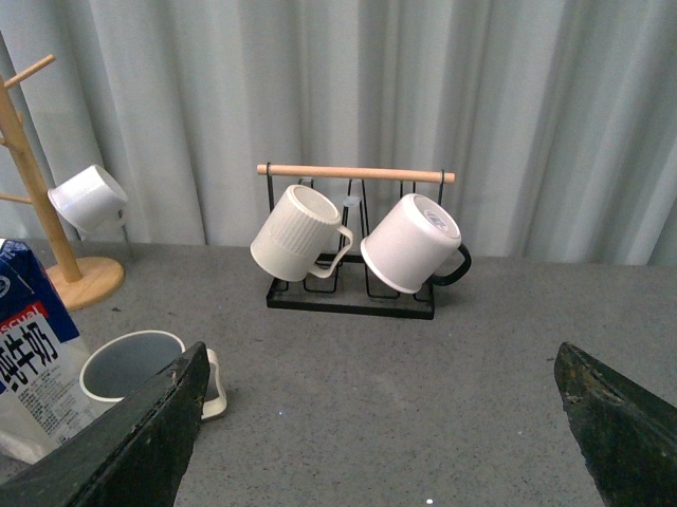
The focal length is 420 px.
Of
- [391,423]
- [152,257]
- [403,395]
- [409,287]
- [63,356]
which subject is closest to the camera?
[63,356]

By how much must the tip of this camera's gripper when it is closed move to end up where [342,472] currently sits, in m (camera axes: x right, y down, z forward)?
(-0.005, 0.166, 0.268)

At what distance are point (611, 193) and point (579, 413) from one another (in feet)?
2.214

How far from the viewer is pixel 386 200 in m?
0.598

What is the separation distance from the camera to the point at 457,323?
54.4cm

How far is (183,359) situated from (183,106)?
61.6cm

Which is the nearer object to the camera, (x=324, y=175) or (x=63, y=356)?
(x=63, y=356)

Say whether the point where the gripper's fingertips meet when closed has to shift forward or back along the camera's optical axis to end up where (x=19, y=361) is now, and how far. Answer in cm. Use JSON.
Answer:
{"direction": "forward", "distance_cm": 20.0}

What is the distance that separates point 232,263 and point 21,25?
16.19 inches

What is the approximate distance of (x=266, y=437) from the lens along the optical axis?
15.68 inches

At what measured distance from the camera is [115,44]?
543 mm

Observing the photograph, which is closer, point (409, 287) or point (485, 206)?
point (409, 287)

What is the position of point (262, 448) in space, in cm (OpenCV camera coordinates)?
(-7.1, 17.6, 38.8)

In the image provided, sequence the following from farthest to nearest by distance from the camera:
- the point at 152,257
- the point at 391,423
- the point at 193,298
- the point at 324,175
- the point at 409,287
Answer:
the point at 152,257
the point at 193,298
the point at 324,175
the point at 409,287
the point at 391,423

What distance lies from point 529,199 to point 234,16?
0.498 m

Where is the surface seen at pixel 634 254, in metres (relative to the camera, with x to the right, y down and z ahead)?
(0.476, -0.007, 0.674)

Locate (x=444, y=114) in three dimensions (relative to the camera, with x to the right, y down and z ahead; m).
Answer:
(0.150, -0.205, 0.597)

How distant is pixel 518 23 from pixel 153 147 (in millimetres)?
536

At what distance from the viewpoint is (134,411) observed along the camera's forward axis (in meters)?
0.073

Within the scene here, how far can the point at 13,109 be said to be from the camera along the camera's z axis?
18.76 inches

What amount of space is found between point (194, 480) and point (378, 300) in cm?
31.2

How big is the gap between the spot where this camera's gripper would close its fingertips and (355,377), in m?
0.380

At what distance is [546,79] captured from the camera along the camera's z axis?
0.553m

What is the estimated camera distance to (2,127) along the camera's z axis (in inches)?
18.67

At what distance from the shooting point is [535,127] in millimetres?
586

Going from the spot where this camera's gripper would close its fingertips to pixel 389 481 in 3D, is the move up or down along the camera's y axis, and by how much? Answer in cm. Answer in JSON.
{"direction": "down", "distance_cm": 17.0}

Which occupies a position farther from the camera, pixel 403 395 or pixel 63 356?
pixel 403 395
